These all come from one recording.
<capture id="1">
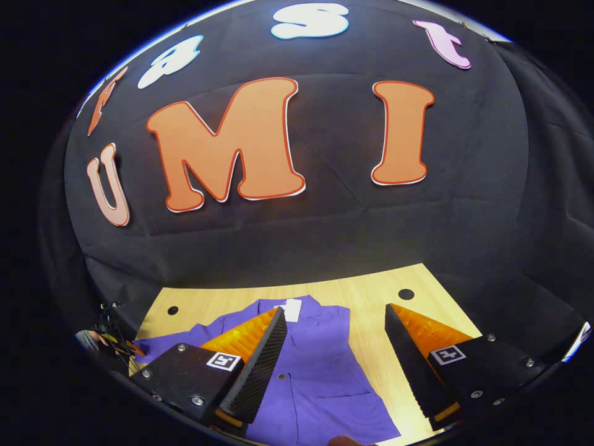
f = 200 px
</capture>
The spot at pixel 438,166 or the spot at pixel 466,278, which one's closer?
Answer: the spot at pixel 438,166
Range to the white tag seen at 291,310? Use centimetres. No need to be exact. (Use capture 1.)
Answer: 56 cm
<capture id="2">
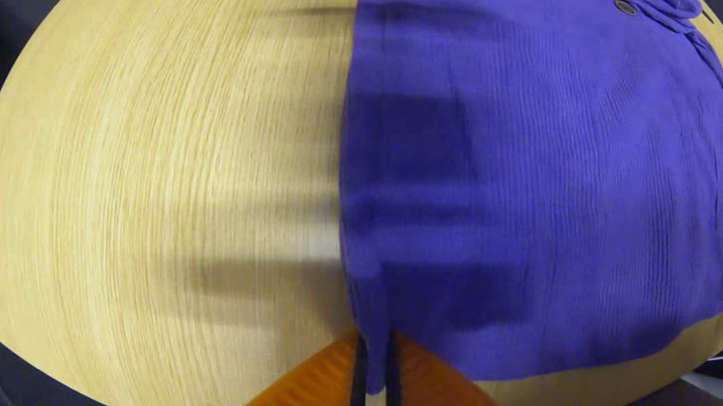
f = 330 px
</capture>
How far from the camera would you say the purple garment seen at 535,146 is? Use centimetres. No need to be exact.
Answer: 14 cm
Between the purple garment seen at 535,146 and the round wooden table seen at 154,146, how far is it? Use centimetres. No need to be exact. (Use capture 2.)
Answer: 20 cm
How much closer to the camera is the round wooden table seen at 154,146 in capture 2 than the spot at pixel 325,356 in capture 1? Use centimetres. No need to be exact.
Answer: 22 cm
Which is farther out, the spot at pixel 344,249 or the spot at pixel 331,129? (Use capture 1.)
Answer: the spot at pixel 344,249
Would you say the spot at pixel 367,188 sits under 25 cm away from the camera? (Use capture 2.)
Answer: yes
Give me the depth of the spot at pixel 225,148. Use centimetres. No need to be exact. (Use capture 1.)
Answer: 36 cm
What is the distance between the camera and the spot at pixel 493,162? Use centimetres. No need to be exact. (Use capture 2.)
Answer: 14 cm
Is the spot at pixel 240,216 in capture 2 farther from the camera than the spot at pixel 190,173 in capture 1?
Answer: no
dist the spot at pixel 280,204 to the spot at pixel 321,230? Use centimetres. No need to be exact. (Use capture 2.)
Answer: 2 cm
